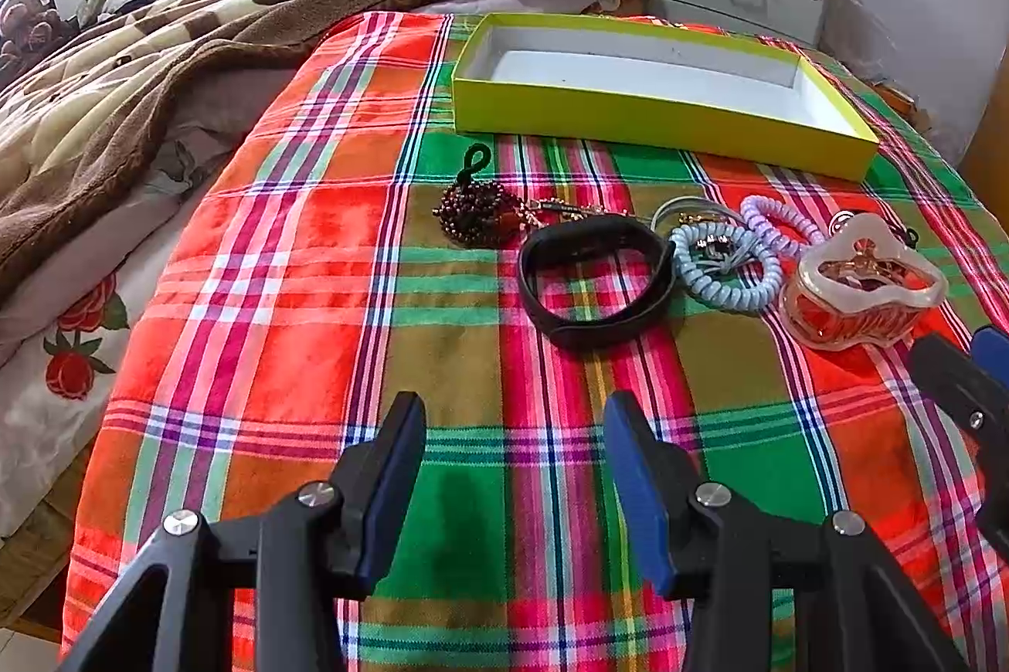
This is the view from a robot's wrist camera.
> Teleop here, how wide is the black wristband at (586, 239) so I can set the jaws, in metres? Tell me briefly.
Probably around 0.061 m.
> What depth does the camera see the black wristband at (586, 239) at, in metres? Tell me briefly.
About 0.193 m from the camera.
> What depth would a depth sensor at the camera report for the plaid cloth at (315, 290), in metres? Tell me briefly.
About 0.187 m from the camera.
